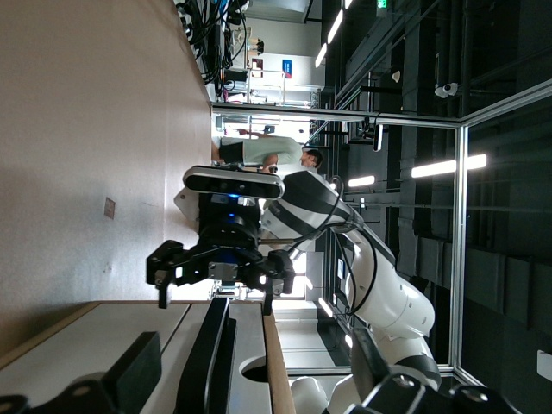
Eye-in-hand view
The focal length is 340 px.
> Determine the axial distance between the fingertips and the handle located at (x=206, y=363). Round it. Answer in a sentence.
Ignoring sideways offset, the handle located at (x=206, y=363) is ahead of the fingertips along the tool axis by 1 cm.
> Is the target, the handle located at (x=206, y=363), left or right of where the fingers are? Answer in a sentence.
For alignment with the handle located at (x=206, y=363), the direction of travel is left.
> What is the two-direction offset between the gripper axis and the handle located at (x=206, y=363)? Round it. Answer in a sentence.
The sideways and vertical offset from the gripper's axis to the handle located at (x=206, y=363) is 3 cm to the left and 2 cm down.
